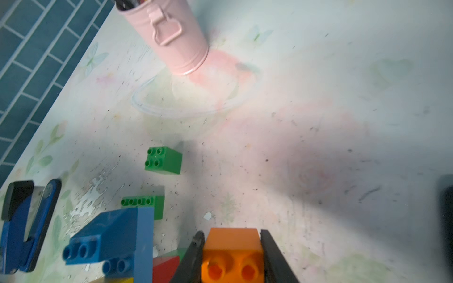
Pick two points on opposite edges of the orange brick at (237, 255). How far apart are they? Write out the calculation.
Actual size ≈ 2.8 cm
Endpoints: (203, 255), (263, 255)
Apparent size = 263 − 203 = 60 px
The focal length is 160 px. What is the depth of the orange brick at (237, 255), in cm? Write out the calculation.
Distance from the camera = focal length × actual size ÷ apparent size = 160 × 2.8 ÷ 60 = 7.5 cm
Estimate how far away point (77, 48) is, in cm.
53.0
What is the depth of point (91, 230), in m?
0.12
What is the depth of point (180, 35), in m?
0.25
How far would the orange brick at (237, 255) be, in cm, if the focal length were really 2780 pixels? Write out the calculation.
Distance from the camera = focal length × actual size ÷ apparent size = 2780 × 2.8 ÷ 60 = 129.7 cm
